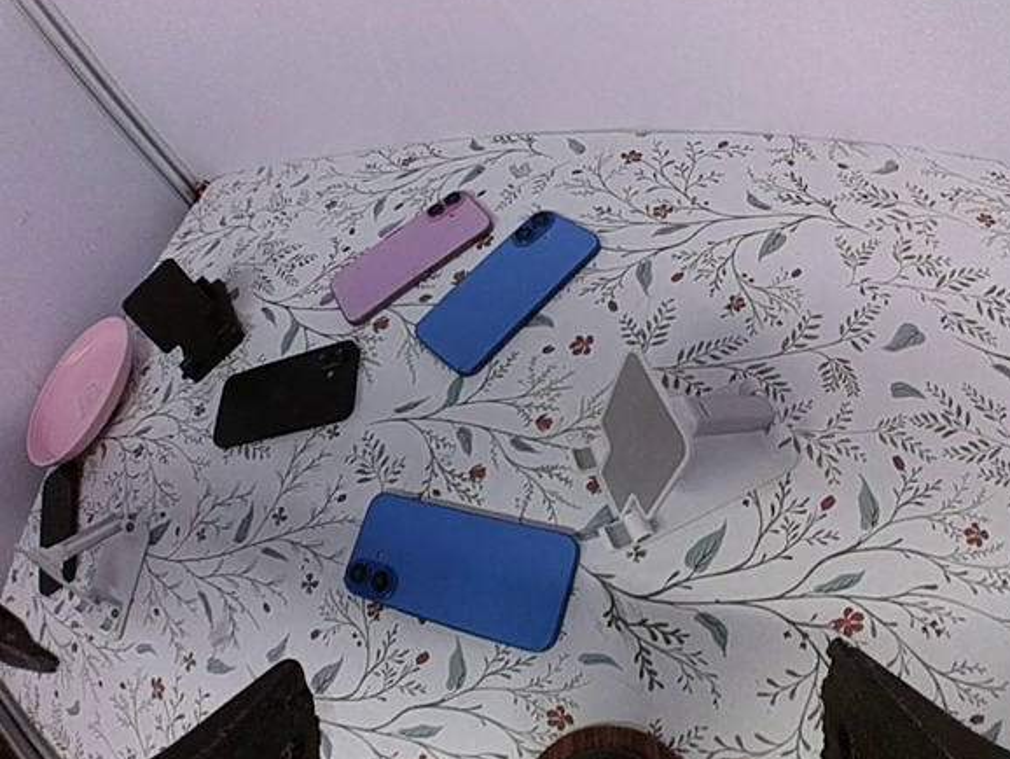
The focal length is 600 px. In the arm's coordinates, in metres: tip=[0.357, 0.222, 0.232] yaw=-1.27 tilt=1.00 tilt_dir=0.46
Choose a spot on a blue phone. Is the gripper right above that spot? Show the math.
Blue phone: pixel (463, 572)
Spot straight below the gripper: (678, 703)
Error right in the picture ≈ -0.118 m
Error up in the picture ≈ 0.082 m
Picture right, in the arm's axes = (cos(yaw), sin(yaw)) = (cos(-1.27), sin(-1.27)) = (0.296, -0.955)
Picture up, in the arm's axes = (-sin(yaw), cos(yaw)) = (0.955, 0.296)
Move = error right × picture right + error up × picture up = -0.118 × (0.296, -0.955) + 0.082 × (0.955, 0.296) = (0.043, 0.137) m
Target = tip + move = (0.357, 0.222) + (0.043, 0.137) = (0.400, 0.359) m
Distance to move = √(0.043² + 0.137²) = 0.144 m
Lined up (within 0.02 m)? 0.144 ≥ 0.02, so no
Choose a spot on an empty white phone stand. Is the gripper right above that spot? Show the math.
Empty white phone stand: pixel (656, 438)
Spot straight below the gripper: (678, 703)
Error right in the picture ≈ 0.007 m, after correcting for the viewing angle (in raw pixels, the point is left of the landing spot)
Error up in the picture ≈ 0.117 m
Picture right, in the arm's axes = (cos(yaw), sin(yaw)) = (cos(-1.27), sin(-1.27)) = (0.296, -0.955)
Picture up, in the arm's axes = (-sin(yaw), cos(yaw)) = (0.955, 0.296)
Move = error right × picture right + error up × picture up = 0.007 × (0.296, -0.955) + 0.117 × (0.955, 0.296) = (0.114, 0.028) m
Target = tip + move = (0.357, 0.222) + (0.114, 0.028) = (0.471, 0.250) m
Distance to move = √(0.114² + 0.028²) = 0.117 m
Lined up (within 0.02 m)? 0.117 ≥ 0.02, so no
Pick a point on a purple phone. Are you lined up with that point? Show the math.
Purple phone: pixel (411, 257)
Spot straight below the gripper: (678, 703)
Error right in the picture ≈ -0.182 m
Error up in the picture ≈ 0.344 m
Picture right, in the arm's axes = (cos(yaw), sin(yaw)) = (cos(-1.27), sin(-1.27)) = (0.296, -0.955)
Picture up, in the arm's axes = (-sin(yaw), cos(yaw)) = (0.955, 0.296)
Move = error right × picture right + error up × picture up = -0.182 × (0.296, -0.955) + 0.344 × (0.955, 0.296) = (0.275, 0.276) m
Target = tip + move = (0.357, 0.222) + (0.275, 0.276) = (0.632, 0.498) m
Distance to move = √(0.275² + 0.276²) = 0.390 m
Lined up (within 0.02 m)? 0.390 ≥ 0.02, so no
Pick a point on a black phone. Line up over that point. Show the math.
Black phone: pixel (289, 394)
Spot straight below the gripper: (678, 703)
Error right in the picture ≈ -0.282 m
Error up in the picture ≈ 0.230 m
Picture right, in the arm's axes = (cos(yaw), sin(yaw)) = (cos(-1.27), sin(-1.27)) = (0.296, -0.955)
Picture up, in the arm's axes = (-sin(yaw), cos(yaw)) = (0.955, 0.296)
Move = error right × picture right + error up × picture up = -0.282 × (0.296, -0.955) + 0.230 × (0.955, 0.296) = (0.136, 0.337) m
Target = tip + move = (0.357, 0.222) + (0.136, 0.337) = (0.493, 0.559) m
Distance to move = √(0.136² + 0.337²) = 0.363 m
Lined up before the move (within 0.02 m)? 0.363 ≥ 0.02, so no
